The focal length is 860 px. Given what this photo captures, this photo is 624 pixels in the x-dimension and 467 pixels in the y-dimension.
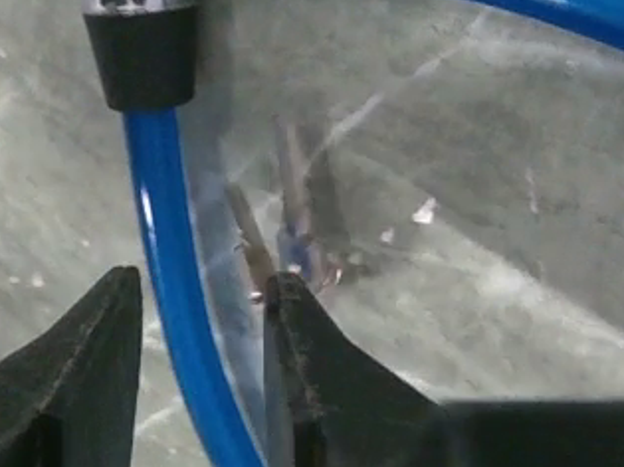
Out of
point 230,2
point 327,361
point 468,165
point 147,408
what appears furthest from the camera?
point 147,408

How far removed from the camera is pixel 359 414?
83mm

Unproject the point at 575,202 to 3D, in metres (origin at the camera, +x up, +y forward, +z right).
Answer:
(0.005, 0.150, 0.044)

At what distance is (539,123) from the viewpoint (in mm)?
149

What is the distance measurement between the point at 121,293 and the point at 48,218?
0.13 metres

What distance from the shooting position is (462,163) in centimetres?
16.1

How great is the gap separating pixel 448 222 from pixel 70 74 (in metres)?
0.11

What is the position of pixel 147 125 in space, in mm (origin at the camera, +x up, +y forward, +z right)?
(24, 186, -36)

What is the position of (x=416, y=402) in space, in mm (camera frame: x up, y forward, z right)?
(-17, 89, 10)

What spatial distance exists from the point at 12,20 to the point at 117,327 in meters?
0.14

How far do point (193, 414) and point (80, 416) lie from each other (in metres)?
0.11

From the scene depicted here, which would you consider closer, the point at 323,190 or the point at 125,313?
the point at 125,313

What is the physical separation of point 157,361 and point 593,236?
0.432 feet

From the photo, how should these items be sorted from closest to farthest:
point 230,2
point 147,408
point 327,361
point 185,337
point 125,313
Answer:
1. point 327,361
2. point 125,313
3. point 230,2
4. point 185,337
5. point 147,408

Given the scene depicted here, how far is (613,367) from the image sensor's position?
0.16 meters

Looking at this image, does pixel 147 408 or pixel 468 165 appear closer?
pixel 468 165

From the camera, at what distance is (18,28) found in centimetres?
22.8

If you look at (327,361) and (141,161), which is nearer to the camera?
(327,361)

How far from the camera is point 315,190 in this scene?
0.18 metres

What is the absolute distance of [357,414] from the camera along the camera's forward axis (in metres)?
0.08

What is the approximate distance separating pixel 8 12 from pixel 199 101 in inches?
2.86

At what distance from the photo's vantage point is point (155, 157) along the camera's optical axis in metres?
0.19

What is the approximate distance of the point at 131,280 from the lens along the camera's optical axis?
14.6 cm
